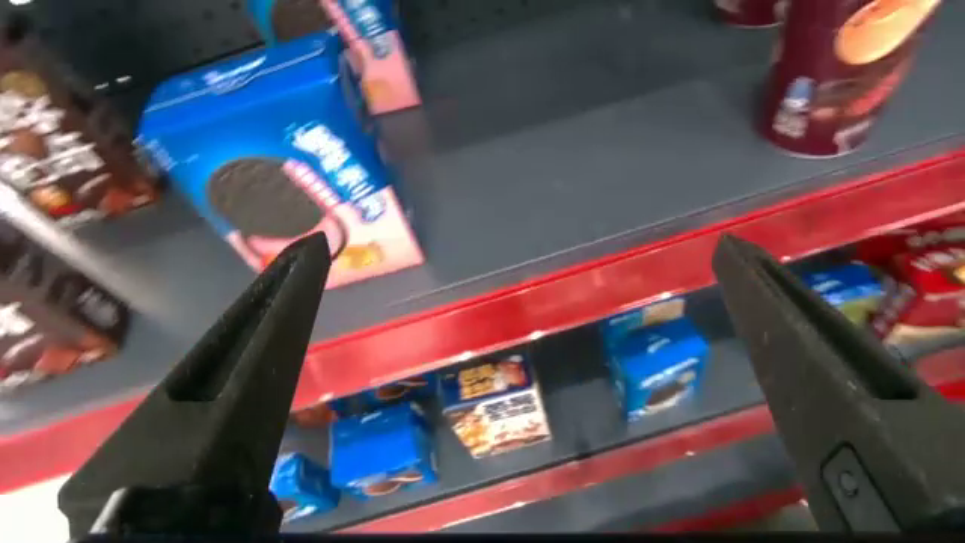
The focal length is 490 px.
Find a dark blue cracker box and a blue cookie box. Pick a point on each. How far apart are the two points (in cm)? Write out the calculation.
Dark blue cracker box: at (380, 453), depth ≈ 58.9 cm
Blue cookie box: at (658, 352), depth ≈ 55.1 cm
Offset across the image ≈ 34.4 cm
Depth offset = 58.9 - 55.1 = 3.8 cm
Distance = sqrt(offset across the image^2 + depth offset^2) = sqrt(34.4^2 + 3.8^2) = 34.6 cm
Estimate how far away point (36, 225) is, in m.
0.410
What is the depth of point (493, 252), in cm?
31.5
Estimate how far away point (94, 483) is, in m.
0.065
